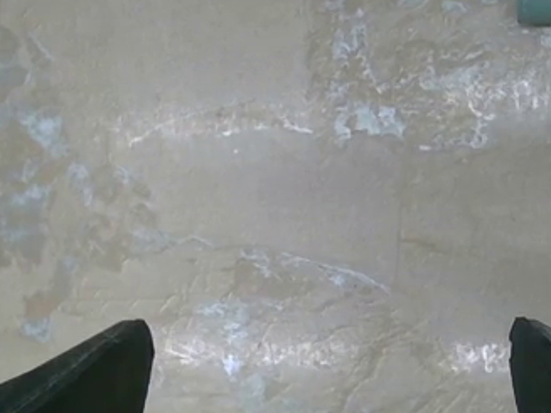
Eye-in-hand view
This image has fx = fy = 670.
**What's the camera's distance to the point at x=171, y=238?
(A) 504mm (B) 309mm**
(B)

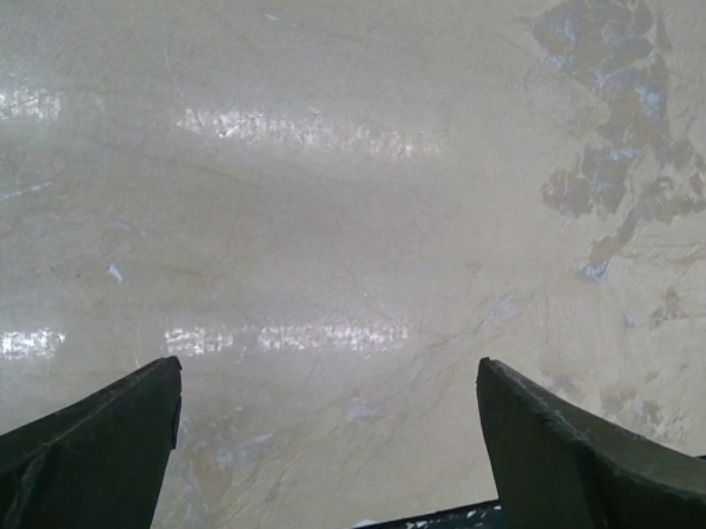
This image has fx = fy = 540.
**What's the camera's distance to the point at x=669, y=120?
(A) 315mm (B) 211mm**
(A)

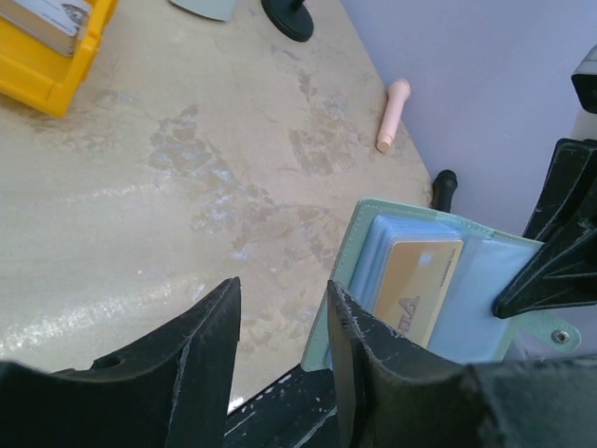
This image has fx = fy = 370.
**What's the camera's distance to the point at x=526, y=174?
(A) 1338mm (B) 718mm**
(B)

